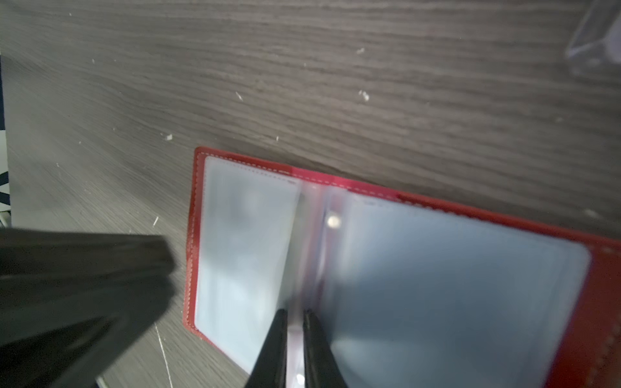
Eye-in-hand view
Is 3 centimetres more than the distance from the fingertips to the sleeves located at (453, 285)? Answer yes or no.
No
